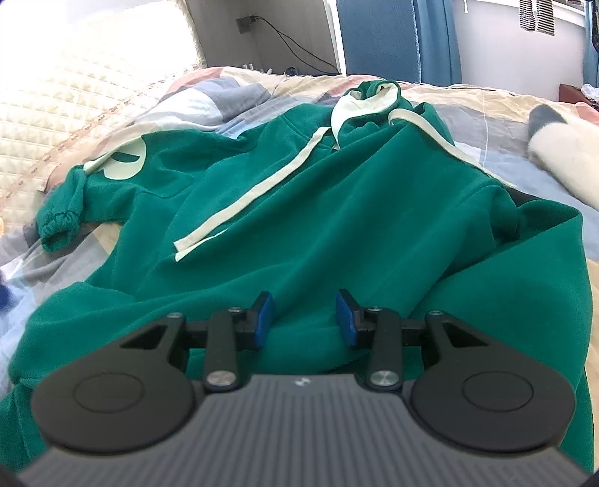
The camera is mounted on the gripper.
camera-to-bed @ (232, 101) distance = 622 millimeters
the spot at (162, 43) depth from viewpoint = 801 millimeters
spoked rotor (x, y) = Not in this picture
